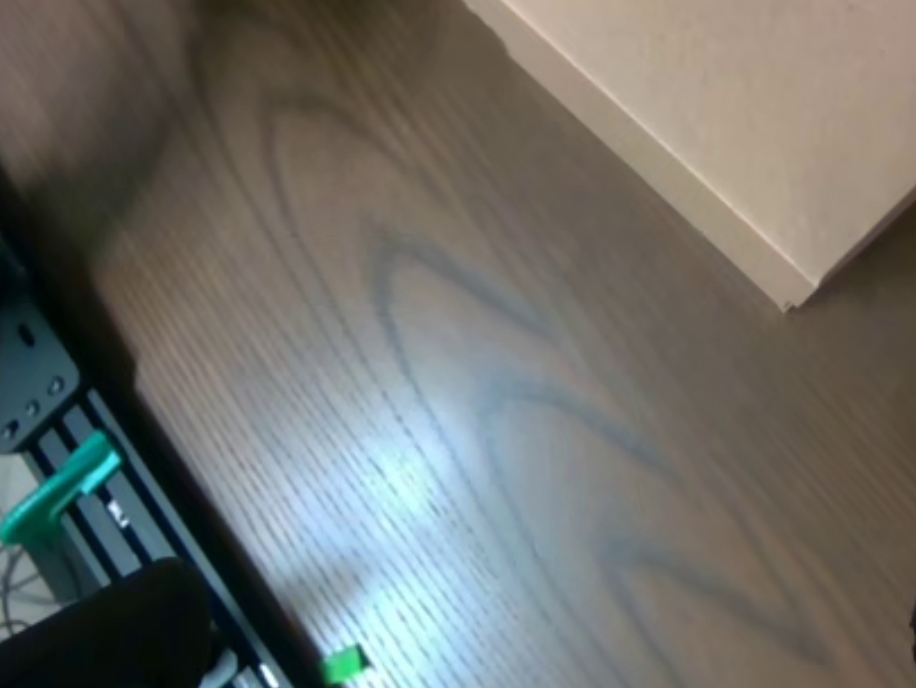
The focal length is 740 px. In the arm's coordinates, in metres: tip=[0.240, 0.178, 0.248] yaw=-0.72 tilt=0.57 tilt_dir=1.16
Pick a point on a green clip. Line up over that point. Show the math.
Green clip: pixel (32, 519)
Going straight down, the gripper lands at: (658, 479)
Error right in the picture ≈ -0.323 m
Error up in the picture ≈ -0.026 m
Picture right, in the arm's axes = (cos(yaw), sin(yaw)) = (cos(-0.72), sin(-0.72)) = (0.752, -0.659)
Picture up, in the arm's axes = (-sin(yaw), cos(yaw)) = (0.659, 0.752)
Move = error right · picture right + error up · picture up = -0.323 · (0.752, -0.659) + (-0.026) · (0.659, 0.752) = (-0.260, 0.193) m
New position = tip + move = (0.240, 0.178) + (-0.260, 0.193) = (-0.020, 0.371) m
Length of the move = √((-0.260)² + 0.193²) = 0.324 m
Already lined up (within 0.02 m)? 0.324 ≥ 0.02, so no
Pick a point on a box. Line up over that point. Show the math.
Box: pixel (788, 69)
Going straight down, the gripper lands at: (658, 479)
Error right in the picture ≈ 0.051 m
Error up in the picture ≈ 0.146 m
Picture right, in the arm's axes = (cos(yaw), sin(yaw)) = (cos(-0.72), sin(-0.72)) = (0.752, -0.659)
Picture up, in the arm's axes = (-sin(yaw), cos(yaw)) = (0.659, 0.752)
Move = error right · picture right + error up · picture up = 0.051 · (0.752, -0.659) + 0.146 · (0.659, 0.752) = (0.135, 0.076) m
New position = tip + move = (0.240, 0.178) + (0.135, 0.076) = (0.375, 0.254) m
Length of the move = √(0.135² + 0.076²) = 0.155 m
Already lined up (within 0.02 m)? 0.155 ≥ 0.02, so no
